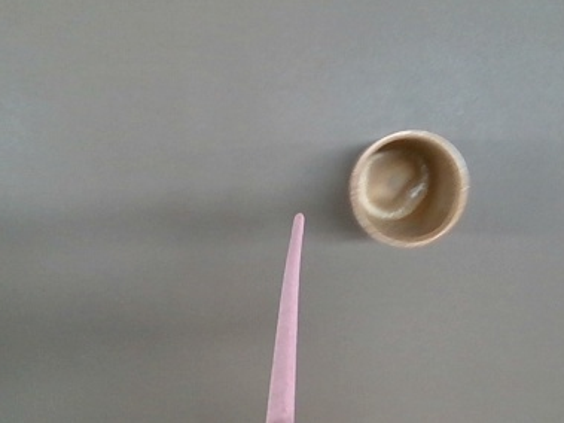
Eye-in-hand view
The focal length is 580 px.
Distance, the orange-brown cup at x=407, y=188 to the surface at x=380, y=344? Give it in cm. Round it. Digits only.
15
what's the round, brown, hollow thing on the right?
a cup
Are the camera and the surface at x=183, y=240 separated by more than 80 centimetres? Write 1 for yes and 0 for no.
0
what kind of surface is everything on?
a plain grey surface
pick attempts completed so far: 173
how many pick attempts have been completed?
173 pick attempts
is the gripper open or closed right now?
can't tell from this view
